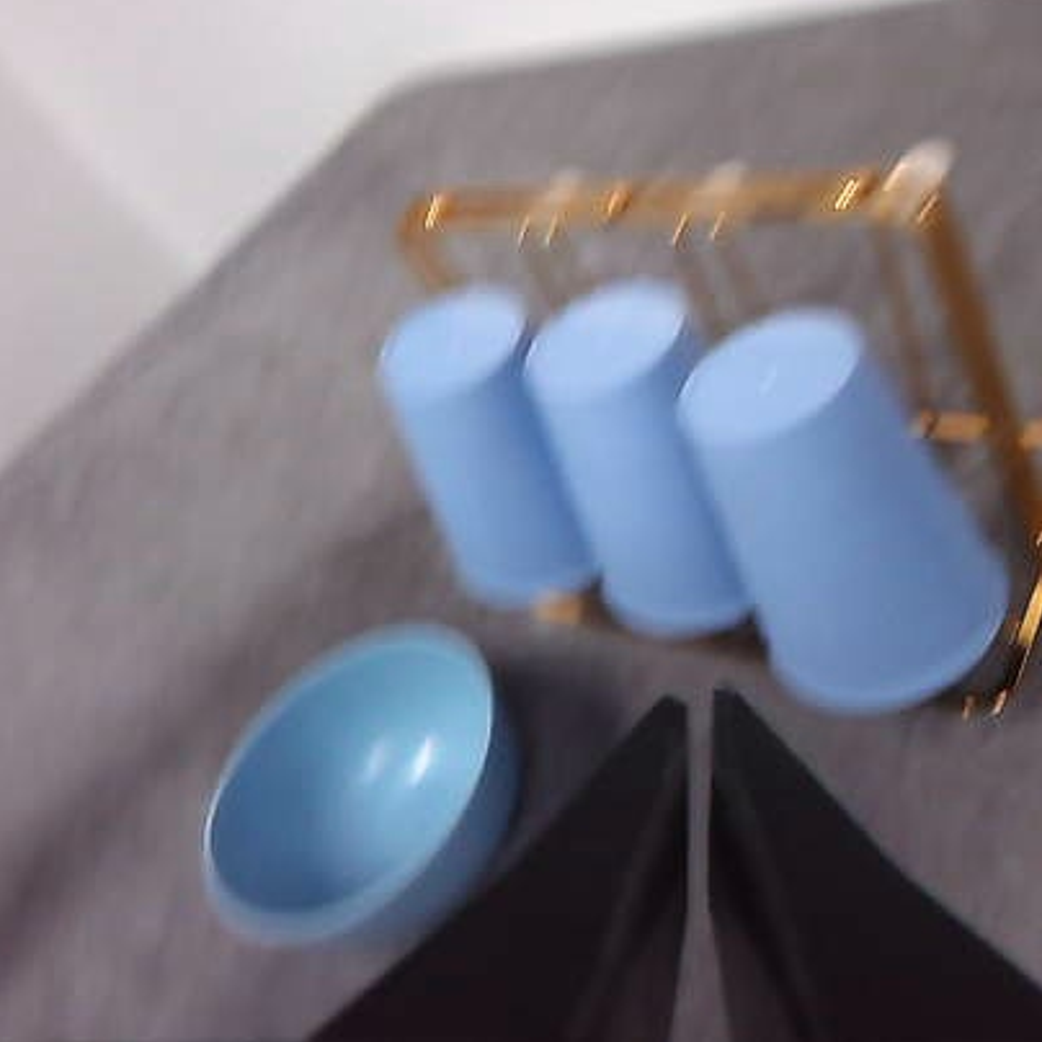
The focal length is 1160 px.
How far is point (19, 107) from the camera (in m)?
1.271
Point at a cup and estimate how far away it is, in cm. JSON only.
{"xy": [875, 581], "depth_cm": 34.0}
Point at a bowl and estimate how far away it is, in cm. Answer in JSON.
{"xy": [359, 808], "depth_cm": 46.8}
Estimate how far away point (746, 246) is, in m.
0.657
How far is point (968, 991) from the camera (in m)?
0.071
